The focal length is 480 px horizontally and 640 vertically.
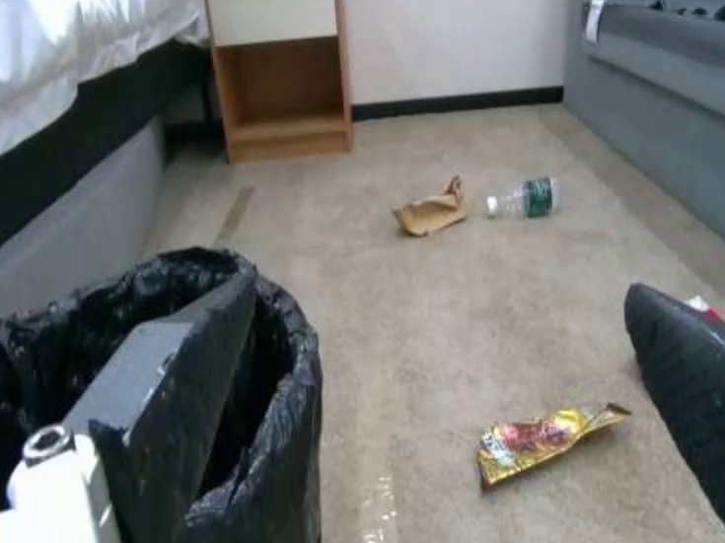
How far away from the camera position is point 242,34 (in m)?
1.479

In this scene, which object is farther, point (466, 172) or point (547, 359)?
point (466, 172)

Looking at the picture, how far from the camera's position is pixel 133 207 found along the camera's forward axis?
3.641 feet

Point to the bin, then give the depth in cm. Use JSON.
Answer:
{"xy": [265, 506], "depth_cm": 24.9}

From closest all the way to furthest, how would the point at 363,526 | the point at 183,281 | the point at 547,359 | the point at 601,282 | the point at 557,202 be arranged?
the point at 183,281
the point at 363,526
the point at 547,359
the point at 601,282
the point at 557,202

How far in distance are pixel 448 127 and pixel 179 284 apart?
1437 mm

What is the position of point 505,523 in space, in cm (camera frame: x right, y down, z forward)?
(15.9, 21.0, 51.6)

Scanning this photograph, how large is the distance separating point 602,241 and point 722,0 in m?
0.476

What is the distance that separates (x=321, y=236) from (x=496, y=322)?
47.8 cm

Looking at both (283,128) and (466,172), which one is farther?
(283,128)

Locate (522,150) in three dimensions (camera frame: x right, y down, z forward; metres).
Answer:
(0.497, -0.282, 1.470)

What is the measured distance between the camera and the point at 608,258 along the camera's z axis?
36.37 inches

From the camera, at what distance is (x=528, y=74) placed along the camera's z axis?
1.818m

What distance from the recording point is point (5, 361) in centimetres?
35.7

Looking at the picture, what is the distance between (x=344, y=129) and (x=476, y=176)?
47.1cm

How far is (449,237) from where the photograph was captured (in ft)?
3.480

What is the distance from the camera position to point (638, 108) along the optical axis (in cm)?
122.7

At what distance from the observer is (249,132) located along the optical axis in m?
1.616
